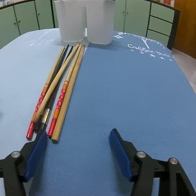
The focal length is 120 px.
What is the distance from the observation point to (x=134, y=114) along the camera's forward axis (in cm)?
14.7

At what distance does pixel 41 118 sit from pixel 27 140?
0.03m

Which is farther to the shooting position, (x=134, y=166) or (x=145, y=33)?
(x=145, y=33)

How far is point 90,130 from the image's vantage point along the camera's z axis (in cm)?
12.7

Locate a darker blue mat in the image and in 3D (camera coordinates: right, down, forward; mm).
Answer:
(136, 95), at (58, -4, 171)

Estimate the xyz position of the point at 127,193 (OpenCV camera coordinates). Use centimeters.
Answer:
(3.2, 8.8, 8.3)

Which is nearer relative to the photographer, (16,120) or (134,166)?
(134,166)

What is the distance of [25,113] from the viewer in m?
0.13

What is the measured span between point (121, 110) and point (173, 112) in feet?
0.28

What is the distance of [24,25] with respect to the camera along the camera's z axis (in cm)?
121.3

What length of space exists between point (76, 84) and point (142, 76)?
0.12 m

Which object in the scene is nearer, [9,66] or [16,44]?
[9,66]

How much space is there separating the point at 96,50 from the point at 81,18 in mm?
97

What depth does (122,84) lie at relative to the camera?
0.604 ft

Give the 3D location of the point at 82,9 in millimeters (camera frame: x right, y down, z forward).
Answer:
(-26, -212, 226)

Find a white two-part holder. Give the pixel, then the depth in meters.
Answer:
[86,23], 0.264 meters

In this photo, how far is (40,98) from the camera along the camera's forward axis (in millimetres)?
146

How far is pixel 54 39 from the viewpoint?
0.32 meters

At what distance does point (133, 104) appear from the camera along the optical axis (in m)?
0.16
